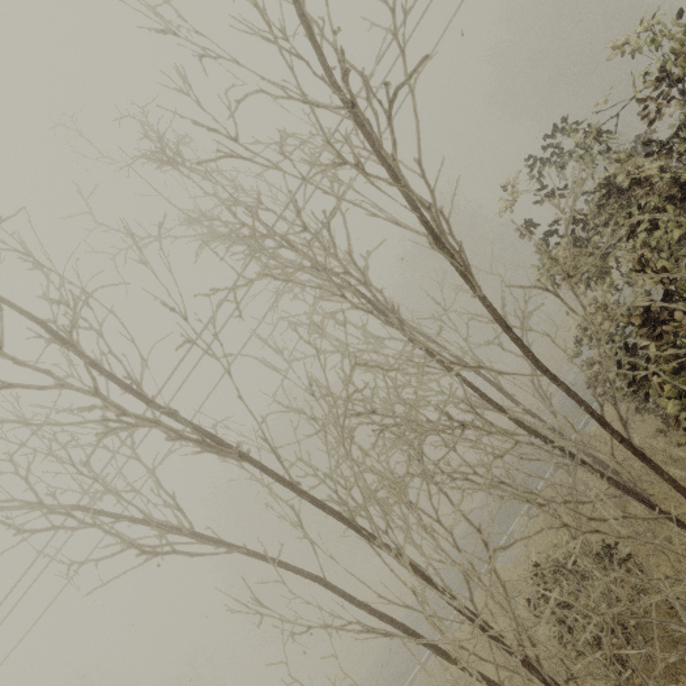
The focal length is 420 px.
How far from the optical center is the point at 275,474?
4.91 meters

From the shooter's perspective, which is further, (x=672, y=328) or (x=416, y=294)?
(x=416, y=294)

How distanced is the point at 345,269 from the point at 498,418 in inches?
1150

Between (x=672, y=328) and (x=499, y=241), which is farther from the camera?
(x=499, y=241)

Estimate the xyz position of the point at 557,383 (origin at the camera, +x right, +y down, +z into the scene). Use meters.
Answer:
(2.18, 0.40, 4.14)

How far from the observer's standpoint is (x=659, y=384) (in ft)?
15.3

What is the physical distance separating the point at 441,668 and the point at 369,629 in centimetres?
1024

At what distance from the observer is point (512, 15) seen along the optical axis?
1371 inches

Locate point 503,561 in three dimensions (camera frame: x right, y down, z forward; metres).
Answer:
(5.64, 7.53, 14.58)

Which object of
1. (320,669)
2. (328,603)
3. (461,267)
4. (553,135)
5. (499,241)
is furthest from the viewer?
(328,603)

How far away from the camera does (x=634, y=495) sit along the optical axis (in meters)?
5.02

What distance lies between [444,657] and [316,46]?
6.85 m

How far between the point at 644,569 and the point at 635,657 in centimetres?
166

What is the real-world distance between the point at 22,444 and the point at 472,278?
5.89 metres

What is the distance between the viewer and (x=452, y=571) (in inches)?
726

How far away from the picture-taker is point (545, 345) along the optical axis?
31.7 m

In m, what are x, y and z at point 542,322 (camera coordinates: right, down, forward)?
(14.94, -1.63, 30.23)

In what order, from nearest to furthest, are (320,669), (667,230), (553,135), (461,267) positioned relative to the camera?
(461,267), (667,230), (553,135), (320,669)

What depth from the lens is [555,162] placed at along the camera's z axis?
696cm
